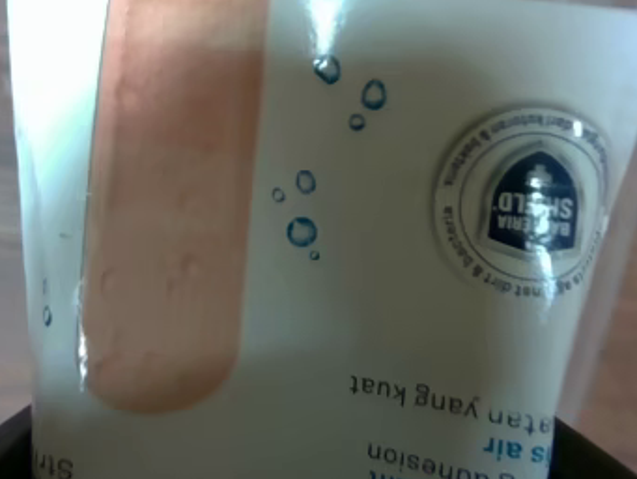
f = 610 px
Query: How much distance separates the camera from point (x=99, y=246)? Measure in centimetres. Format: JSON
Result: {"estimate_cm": 7.2}
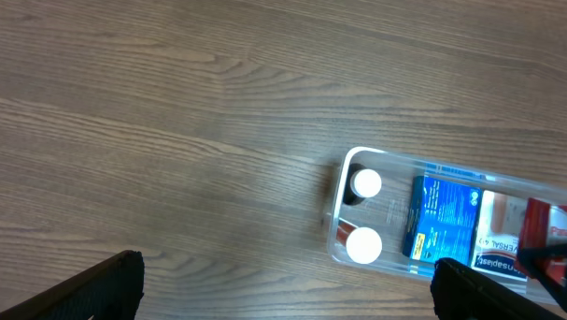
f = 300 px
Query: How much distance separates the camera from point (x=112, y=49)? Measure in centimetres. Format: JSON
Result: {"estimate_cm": 43.1}
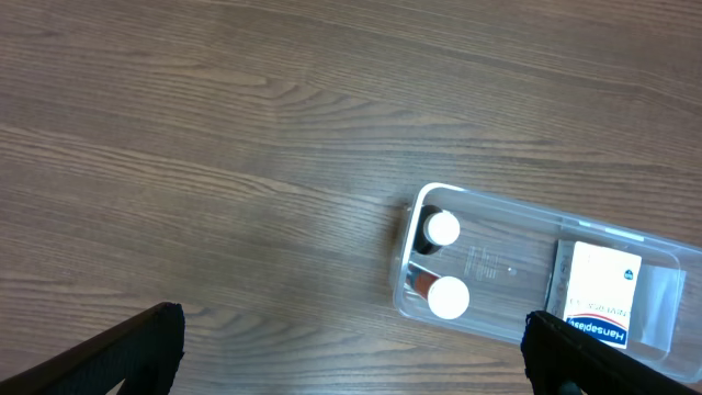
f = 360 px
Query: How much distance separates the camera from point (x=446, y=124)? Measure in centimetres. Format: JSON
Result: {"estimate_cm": 45.3}
